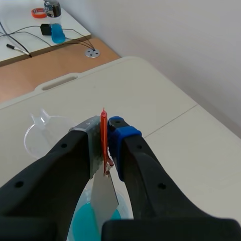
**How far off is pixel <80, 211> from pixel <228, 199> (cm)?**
28.6 centimetres

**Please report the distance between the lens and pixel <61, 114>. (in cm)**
I'd say 48.1 centimetres.

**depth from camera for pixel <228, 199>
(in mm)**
Maybe 381 millimetres.

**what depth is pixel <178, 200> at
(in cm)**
The camera is 6.0 centimetres from pixel <178, 200>.

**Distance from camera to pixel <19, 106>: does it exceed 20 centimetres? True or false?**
True

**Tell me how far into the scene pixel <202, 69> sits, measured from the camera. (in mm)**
The camera is 626 millimetres from pixel <202, 69>.

